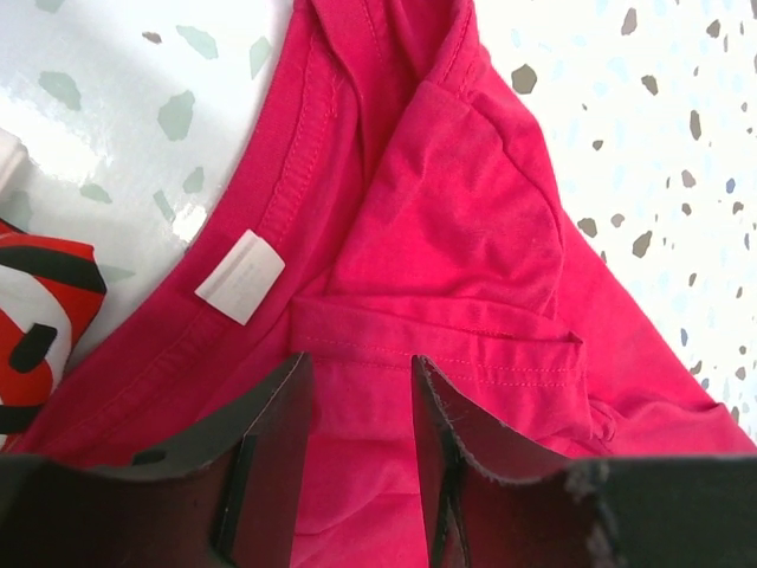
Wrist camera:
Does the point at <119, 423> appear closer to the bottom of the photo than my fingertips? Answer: Yes.
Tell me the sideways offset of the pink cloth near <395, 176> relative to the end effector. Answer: Approximately 0.012m right.
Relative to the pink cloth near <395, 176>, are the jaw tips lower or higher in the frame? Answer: The jaw tips are lower in the frame.
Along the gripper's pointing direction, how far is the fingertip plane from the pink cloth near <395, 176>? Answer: Approx. 0.059m.
